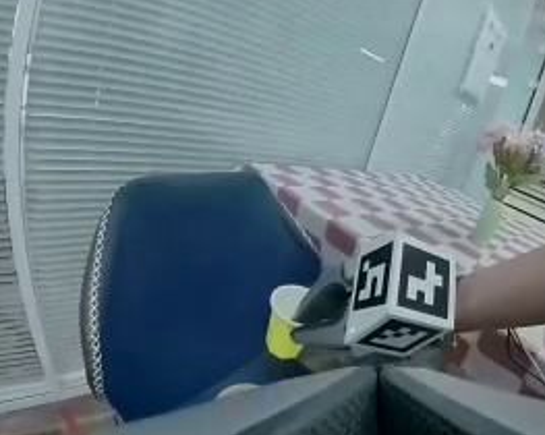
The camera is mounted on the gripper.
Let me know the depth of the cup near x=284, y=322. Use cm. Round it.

I'd say 37cm.

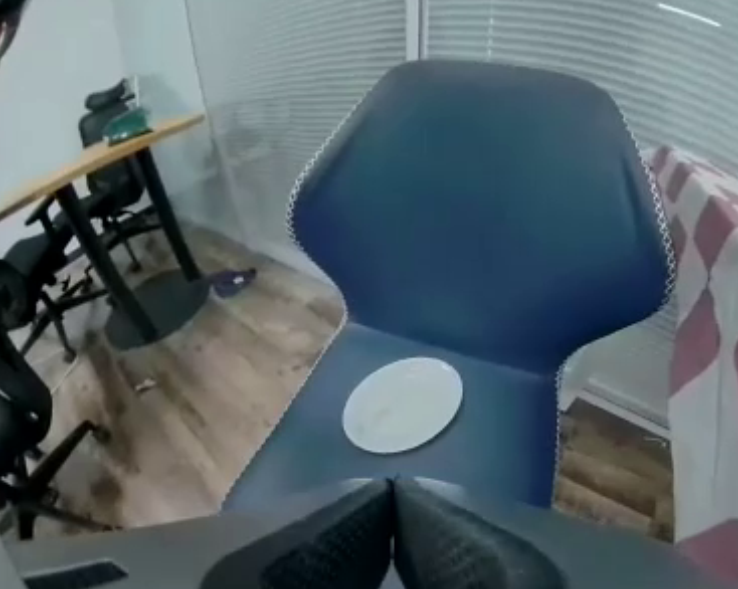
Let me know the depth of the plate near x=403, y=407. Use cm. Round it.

I'd say 41cm.

